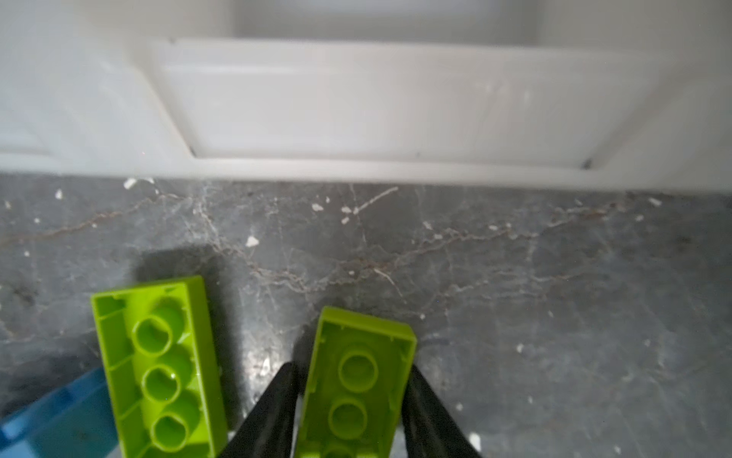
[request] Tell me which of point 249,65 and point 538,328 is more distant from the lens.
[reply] point 538,328
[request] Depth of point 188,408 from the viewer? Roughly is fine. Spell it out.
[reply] nine centimetres
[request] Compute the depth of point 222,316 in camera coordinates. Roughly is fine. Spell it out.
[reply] ten centimetres
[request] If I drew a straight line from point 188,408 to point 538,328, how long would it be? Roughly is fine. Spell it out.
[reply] thirteen centimetres
